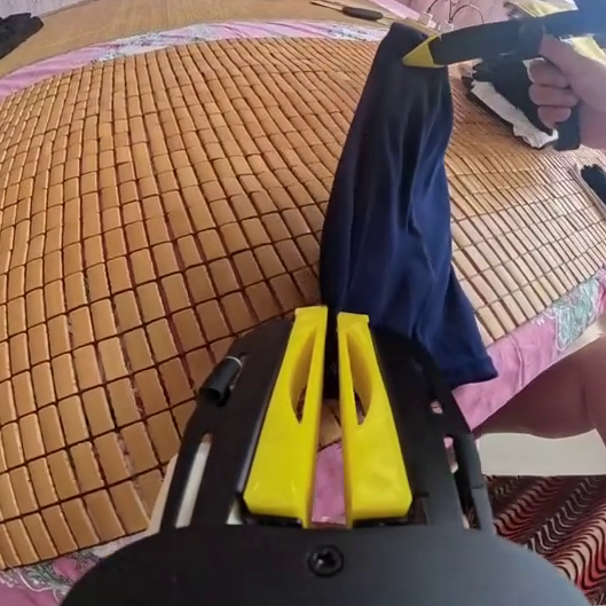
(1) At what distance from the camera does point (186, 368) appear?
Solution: 12.3 inches.
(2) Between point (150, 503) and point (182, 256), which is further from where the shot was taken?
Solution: Point (182, 256).
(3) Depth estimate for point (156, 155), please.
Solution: 18.0 inches.
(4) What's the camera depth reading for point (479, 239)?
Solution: 18.1 inches.
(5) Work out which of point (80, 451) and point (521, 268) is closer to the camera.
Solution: Point (80, 451).
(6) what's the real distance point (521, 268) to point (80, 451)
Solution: 25.0 inches.
